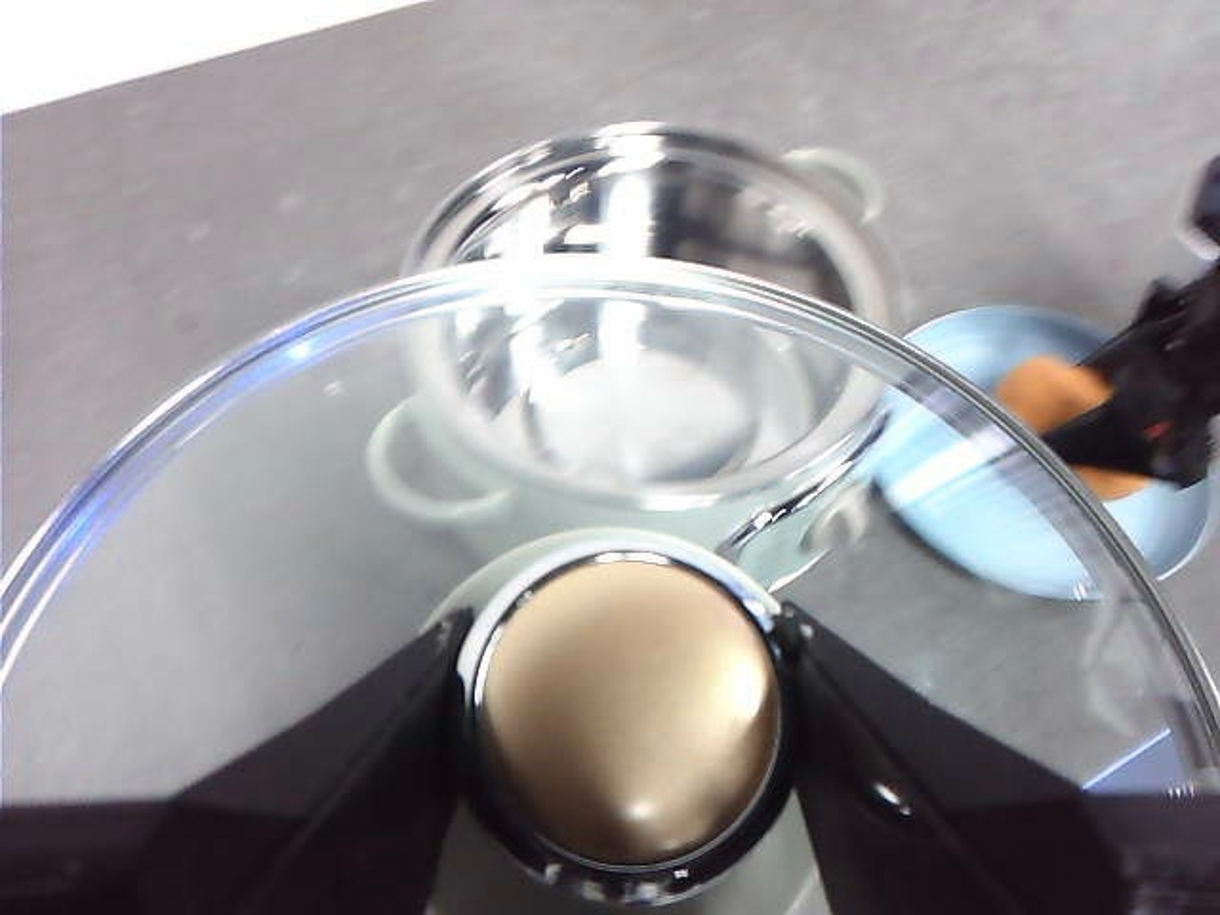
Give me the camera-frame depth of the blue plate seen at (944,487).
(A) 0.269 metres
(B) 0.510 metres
B
